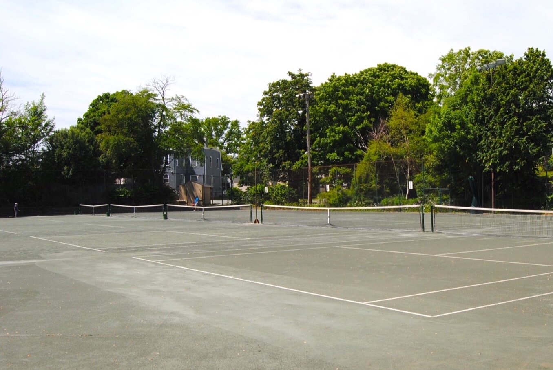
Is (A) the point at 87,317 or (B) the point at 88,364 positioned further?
(A) the point at 87,317

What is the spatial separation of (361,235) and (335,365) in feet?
55.1

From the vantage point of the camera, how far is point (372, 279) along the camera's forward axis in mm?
11172

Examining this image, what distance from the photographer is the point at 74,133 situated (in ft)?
198

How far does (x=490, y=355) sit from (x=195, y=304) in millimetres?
4547

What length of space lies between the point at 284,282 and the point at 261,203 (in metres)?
46.1

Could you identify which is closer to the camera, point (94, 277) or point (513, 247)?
point (94, 277)

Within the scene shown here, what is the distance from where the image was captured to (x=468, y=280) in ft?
35.7

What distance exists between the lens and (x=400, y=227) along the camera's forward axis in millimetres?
26594

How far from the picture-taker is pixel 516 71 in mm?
38219

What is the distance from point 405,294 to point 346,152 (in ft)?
163

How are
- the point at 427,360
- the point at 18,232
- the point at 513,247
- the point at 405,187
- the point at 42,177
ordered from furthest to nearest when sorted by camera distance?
the point at 42,177, the point at 405,187, the point at 18,232, the point at 513,247, the point at 427,360

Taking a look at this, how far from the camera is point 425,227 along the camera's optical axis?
24.8 meters

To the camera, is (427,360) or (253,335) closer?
(427,360)

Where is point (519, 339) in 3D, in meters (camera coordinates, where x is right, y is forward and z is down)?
(2.68, 6.46, 1.71)

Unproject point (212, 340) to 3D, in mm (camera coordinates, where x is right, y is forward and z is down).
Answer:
(-728, 6633, 1762)

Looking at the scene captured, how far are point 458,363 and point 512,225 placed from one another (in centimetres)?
2243

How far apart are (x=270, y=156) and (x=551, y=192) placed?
3189 centimetres

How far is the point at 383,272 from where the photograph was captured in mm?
12094

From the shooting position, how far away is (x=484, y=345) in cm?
624

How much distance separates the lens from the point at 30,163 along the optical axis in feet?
197

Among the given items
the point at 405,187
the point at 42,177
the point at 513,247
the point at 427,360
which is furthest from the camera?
the point at 42,177

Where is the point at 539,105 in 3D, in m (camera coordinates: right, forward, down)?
(16.78, 37.38, -5.09)
